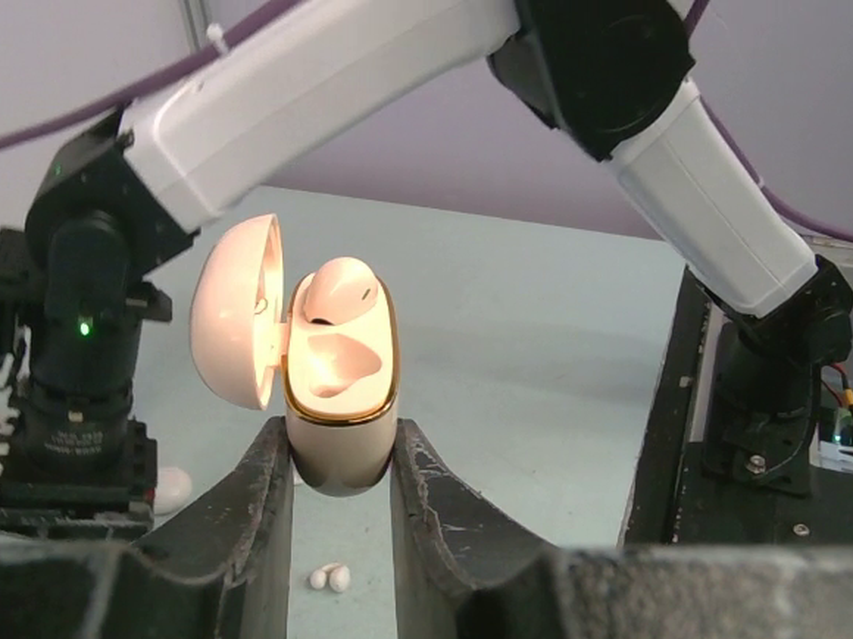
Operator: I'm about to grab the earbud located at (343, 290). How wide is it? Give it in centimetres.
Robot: 1.4cm
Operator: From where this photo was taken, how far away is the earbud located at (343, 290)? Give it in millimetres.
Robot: 132mm
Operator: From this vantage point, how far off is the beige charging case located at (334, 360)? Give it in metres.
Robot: 0.123m
